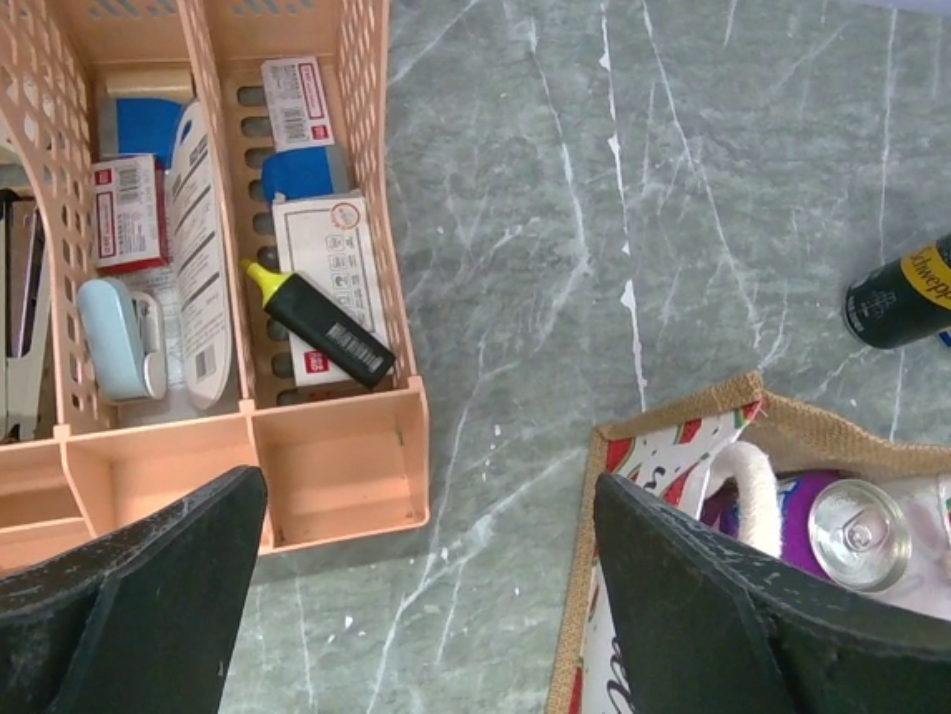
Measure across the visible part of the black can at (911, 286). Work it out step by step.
Actual size ≈ 5.3 cm
Opposite edges: (899, 261), (933, 333)
Size in pixels = √((933 - 899)² + (333 - 261)²) = 80 px
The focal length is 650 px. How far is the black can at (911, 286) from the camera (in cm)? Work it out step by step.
Distance from the camera = focal length × actual size / size in pixels = 650 × 5.3 / 80 = 43.1 cm
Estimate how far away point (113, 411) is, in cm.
35.6
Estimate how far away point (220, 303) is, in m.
0.319
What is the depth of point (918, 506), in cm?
31.6
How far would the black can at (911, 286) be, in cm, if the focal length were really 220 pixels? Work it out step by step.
Distance from the camera = focal length × actual size / size in pixels = 220 × 5.3 / 80 = 14.6 cm
